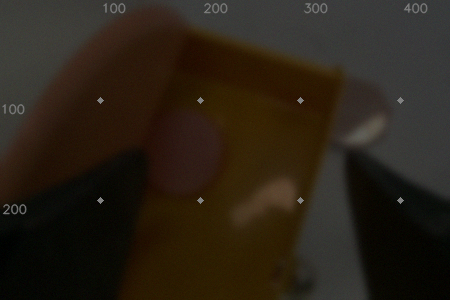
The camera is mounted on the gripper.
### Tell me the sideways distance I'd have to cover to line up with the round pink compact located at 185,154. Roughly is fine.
4 centimeters left

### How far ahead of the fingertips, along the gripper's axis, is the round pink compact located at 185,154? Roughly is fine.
6 centimeters

